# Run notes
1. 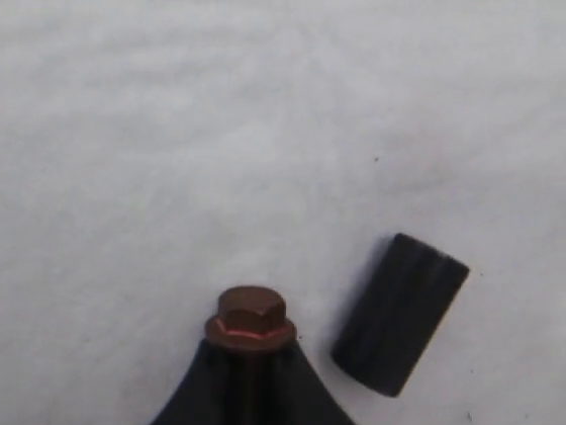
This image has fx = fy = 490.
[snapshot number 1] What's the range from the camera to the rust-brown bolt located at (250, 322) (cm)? 10.7 cm
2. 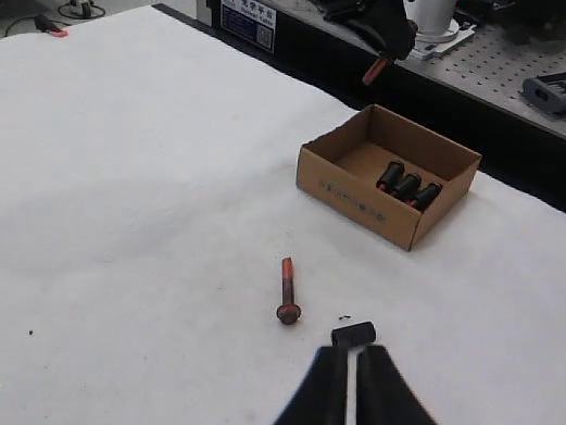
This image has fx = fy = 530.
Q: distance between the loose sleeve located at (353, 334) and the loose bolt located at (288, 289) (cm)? 7.2 cm
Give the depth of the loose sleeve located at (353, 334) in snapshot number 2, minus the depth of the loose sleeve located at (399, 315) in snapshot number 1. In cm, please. 33.5 cm
